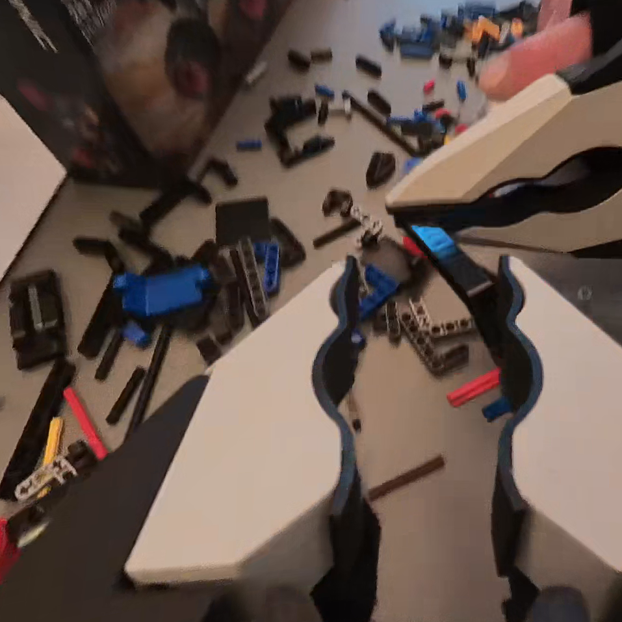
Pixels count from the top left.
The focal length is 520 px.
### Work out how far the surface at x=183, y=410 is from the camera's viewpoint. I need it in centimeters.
Approx. 9.2 centimeters

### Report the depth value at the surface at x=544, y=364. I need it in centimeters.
Approx. 8.7 centimeters

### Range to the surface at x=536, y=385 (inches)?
Approx. 3.3 inches

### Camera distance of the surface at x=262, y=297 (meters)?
Approx. 0.307 meters

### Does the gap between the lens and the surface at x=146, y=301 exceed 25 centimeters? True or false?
True

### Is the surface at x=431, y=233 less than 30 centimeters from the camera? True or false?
True

